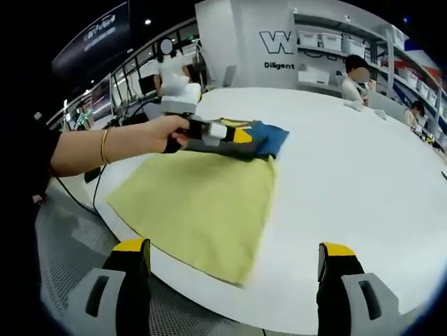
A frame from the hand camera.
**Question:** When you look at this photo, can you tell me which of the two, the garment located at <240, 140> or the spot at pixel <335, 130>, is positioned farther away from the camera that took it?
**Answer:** the spot at pixel <335, 130>

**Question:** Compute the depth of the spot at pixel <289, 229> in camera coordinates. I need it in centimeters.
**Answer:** 18.8 cm

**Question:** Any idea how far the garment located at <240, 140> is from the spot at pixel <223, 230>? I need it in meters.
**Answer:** 0.165 m

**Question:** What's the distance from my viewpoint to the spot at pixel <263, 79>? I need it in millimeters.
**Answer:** 2190 mm

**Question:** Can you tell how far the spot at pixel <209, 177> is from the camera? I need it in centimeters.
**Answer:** 29.0 cm

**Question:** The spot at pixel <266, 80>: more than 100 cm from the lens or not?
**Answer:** yes

